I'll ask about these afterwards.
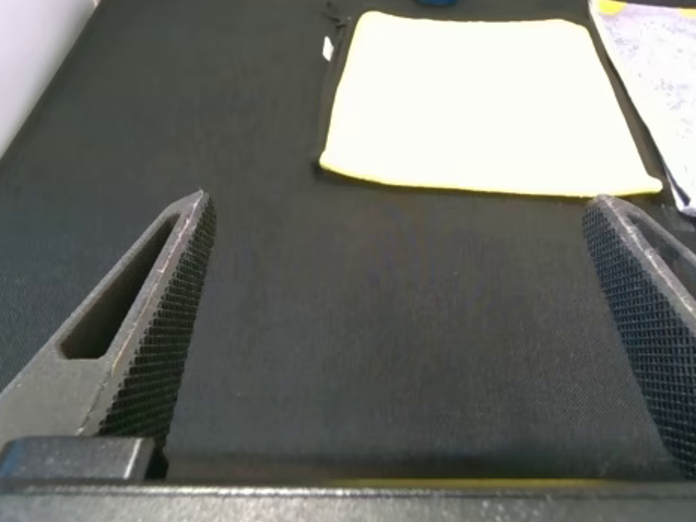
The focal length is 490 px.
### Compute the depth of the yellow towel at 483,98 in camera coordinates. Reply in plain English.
I'd estimate 507 millimeters.

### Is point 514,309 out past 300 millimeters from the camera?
Yes

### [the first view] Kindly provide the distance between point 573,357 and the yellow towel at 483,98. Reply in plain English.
About 296 millimeters apart.

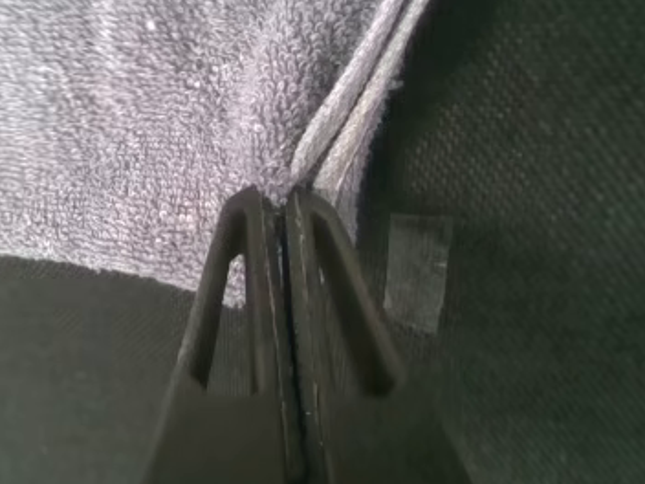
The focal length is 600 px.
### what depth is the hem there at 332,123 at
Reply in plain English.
Roughly 121 millimeters from the viewpoint.

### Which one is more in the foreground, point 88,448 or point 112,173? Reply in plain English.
Looks like point 112,173.

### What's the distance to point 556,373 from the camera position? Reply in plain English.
150 millimeters from the camera.

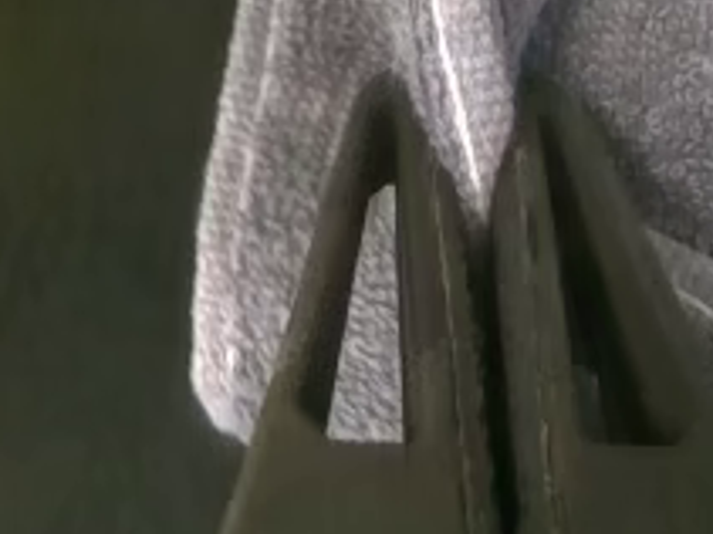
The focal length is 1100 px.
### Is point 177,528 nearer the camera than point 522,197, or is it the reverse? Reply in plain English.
It looks like point 522,197 is nearer.

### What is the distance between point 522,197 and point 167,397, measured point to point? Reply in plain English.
About 102 millimeters apart.

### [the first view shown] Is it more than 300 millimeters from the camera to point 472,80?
Yes

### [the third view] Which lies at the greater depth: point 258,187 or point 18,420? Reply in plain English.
Point 18,420 is further.

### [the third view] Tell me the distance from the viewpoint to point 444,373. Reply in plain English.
Roughly 76 millimeters.

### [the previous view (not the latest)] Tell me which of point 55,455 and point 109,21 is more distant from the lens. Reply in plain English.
Point 55,455 is more distant.

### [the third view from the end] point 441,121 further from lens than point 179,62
No

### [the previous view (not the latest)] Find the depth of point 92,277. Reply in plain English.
The camera is 165 millimeters from point 92,277.

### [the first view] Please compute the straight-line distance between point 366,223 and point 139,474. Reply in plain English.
Around 351 millimeters.

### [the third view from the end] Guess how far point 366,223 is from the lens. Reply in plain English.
Maybe 405 millimeters.

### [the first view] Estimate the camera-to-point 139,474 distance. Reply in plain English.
The depth is 62 millimeters.

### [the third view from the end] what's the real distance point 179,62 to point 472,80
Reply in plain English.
Estimated: 333 millimeters.

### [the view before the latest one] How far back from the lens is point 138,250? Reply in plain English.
The camera is 154 millimeters from point 138,250.

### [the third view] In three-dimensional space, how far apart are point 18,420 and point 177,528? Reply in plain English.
Somewhere around 31 millimeters.

